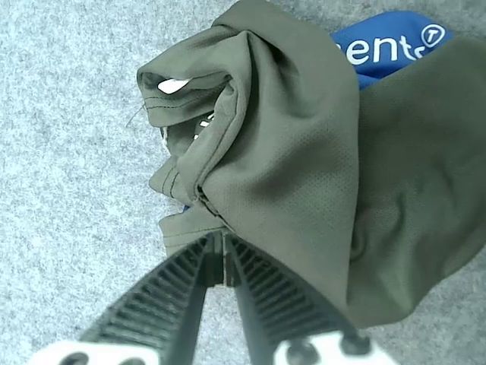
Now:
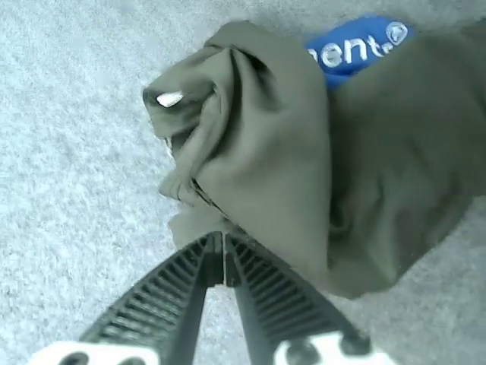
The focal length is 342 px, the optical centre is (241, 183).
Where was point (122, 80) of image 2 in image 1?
[110, 51]
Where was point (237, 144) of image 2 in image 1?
[251, 149]
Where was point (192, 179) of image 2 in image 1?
[198, 187]
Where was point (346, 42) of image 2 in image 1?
[376, 38]
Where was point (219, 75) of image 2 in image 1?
[236, 66]
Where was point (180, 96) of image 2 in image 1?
[185, 83]
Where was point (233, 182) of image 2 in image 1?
[244, 194]
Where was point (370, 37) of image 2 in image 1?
[401, 36]
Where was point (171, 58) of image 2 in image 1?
[171, 34]
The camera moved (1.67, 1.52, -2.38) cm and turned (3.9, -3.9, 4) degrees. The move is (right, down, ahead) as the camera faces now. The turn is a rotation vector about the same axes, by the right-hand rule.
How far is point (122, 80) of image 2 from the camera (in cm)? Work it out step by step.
Match in image 1: (110, 51)
Lens distortion: small
With the camera's turn undone = (110, 51) rotated by (-3.9, 3.9, -4) degrees = (131, 88)
Shift in x = 131 - 122 = 9 px, too small to triangulate
Depth: about 29.1 cm
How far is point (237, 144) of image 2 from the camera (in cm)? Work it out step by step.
Match in image 1: (251, 149)
Lens distortion: small
With the camera's turn undone = (251, 149) rotated by (-3.9, 3.9, -4) degrees = (273, 171)
Shift in x = 273 - 237 = 36 px
Pixels from centre = 273 - 241 = 32 px
Depth = (focal length * move right - pixels from centre * move ahead) / shift = (342 * 1.67 - 32 * (-2.38)) / 36 = (571.14 - (-76.16)) / 36 = 647.3 / 36 = 18.0 cm
